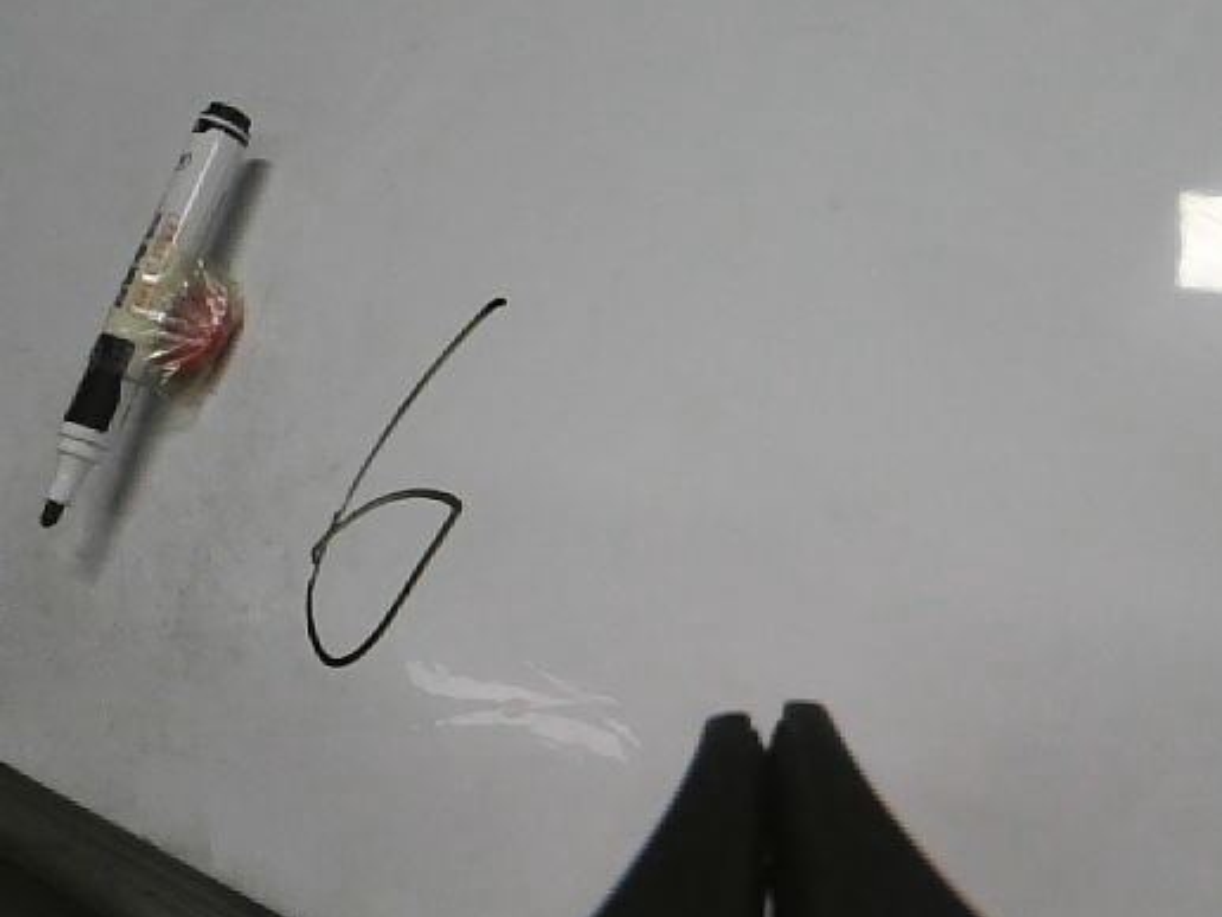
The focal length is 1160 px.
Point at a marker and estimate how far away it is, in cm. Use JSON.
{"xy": [181, 231], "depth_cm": 36.1}
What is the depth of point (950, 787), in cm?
23.0
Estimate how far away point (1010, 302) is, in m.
0.255
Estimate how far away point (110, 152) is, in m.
0.443
